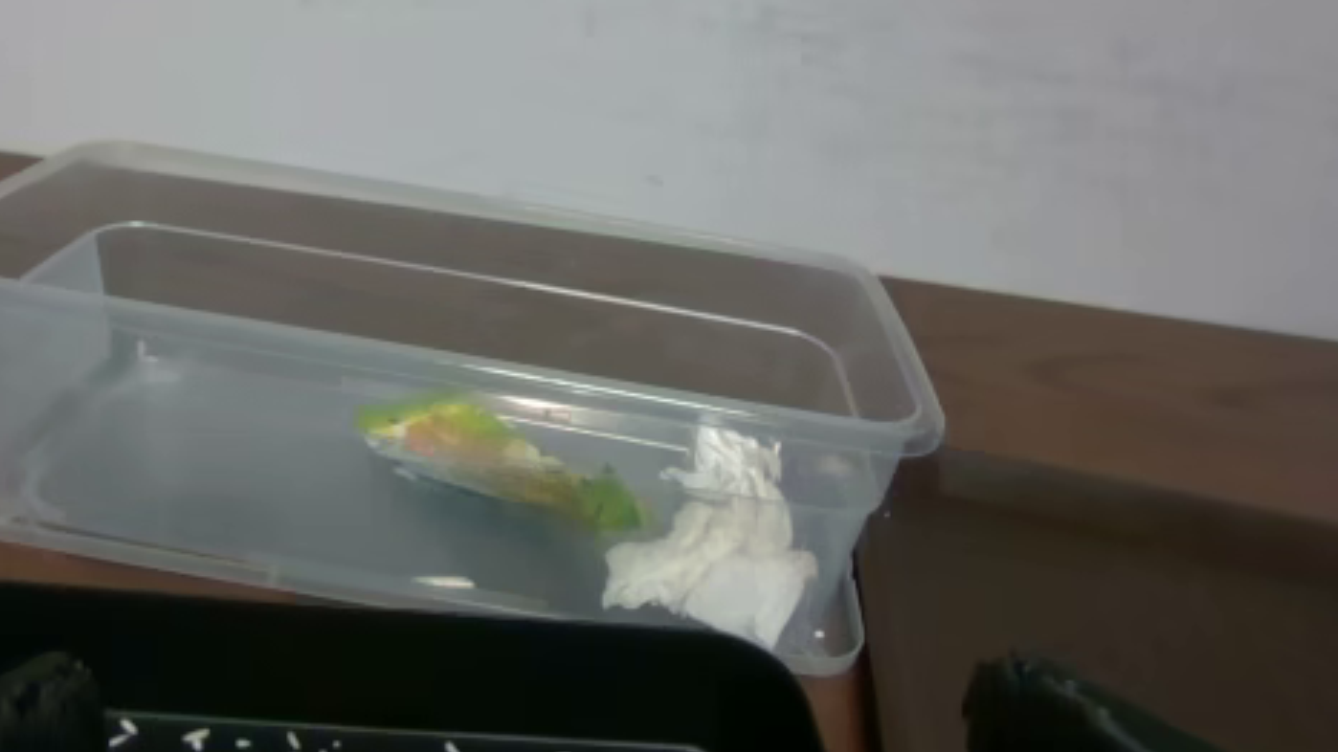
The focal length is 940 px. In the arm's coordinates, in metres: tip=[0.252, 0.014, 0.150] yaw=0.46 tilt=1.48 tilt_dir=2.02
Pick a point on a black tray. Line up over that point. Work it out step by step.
Black tray: at (670, 704)
Where the gripper would land: below the image
Gap right in the image ~ 0.061 m
Gap up in the image ~ 0.123 m
Image right, in the arm's axes = (cos(yaw), sin(yaw)) = (cos(0.46), sin(0.46)) = (0.896, 0.444)
Image up, in the arm's axes = (-sin(yaw), cos(yaw)) = (-0.444, 0.896)
Move = gap right * image right + gap up * image up = 0.061 * (0.896, 0.444) + 0.123 * (-0.444, 0.896) = (0.000, 0.137) m
Goal = tip + move = (0.252, 0.014) + (0.000, 0.137) = (0.252, 0.151) m
Length of the move = sqrt(0.000**2 + 0.137**2) = 0.137 m
Lined up before the move (within 0.02 m)? 0.137 >= 0.02, so no
